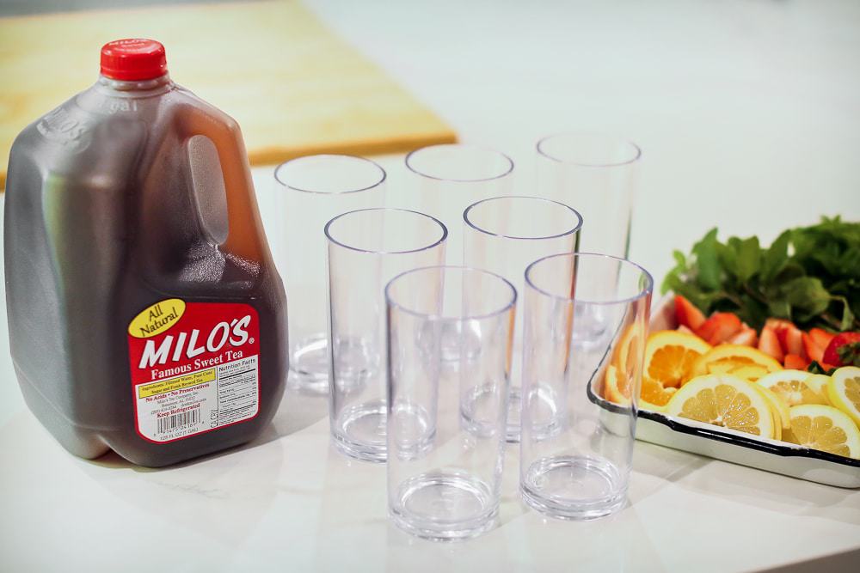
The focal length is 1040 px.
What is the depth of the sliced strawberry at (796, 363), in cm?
102.4
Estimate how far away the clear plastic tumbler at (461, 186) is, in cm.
102.8
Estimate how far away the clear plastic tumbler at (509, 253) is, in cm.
92.3
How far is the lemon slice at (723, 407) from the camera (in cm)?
90.2
